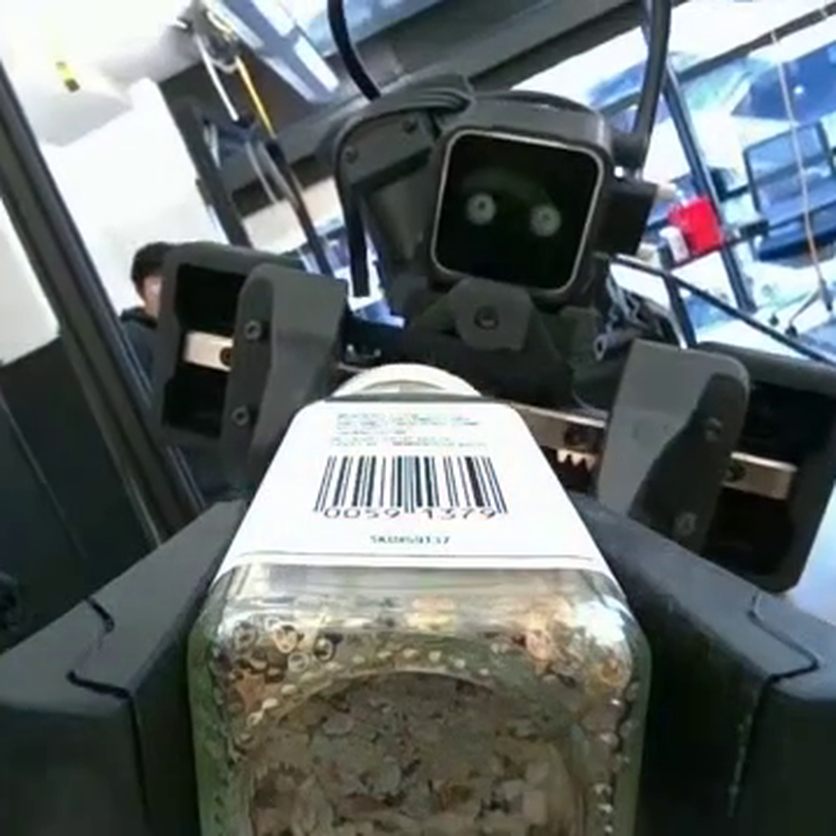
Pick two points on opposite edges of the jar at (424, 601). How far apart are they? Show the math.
Real size: about 3.8 cm
Edges: (207, 601), (623, 601)
Size in pixels = 623 - 207 = 416 px
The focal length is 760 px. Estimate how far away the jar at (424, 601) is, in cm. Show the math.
Depth = focal length * real size / size in pixels = 760 * 3.8 / 416 = 6.9 cm
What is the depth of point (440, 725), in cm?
6.5
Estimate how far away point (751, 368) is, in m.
0.187
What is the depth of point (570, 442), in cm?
19.4
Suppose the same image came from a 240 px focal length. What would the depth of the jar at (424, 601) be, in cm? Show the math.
Depth = focal length * real size / size in pixels = 240 * 3.8 / 416 = 2.2 cm
